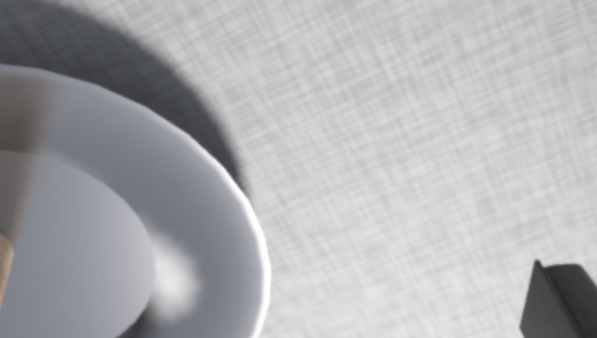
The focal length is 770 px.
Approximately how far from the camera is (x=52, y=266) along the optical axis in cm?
26.2

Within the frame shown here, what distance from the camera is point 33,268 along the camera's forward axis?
0.860 ft

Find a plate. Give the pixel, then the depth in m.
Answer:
[75, 214], 0.250 m

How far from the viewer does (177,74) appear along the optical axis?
228mm

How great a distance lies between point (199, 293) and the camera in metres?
0.269

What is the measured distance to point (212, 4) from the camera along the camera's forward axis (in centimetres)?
21.5

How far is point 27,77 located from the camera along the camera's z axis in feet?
0.667

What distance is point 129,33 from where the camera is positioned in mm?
217

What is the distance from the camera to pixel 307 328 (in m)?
0.302

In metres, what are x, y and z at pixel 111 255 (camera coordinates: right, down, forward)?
(-0.064, 0.030, 0.263)

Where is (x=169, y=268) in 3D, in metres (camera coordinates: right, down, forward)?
(-0.045, 0.034, 0.267)
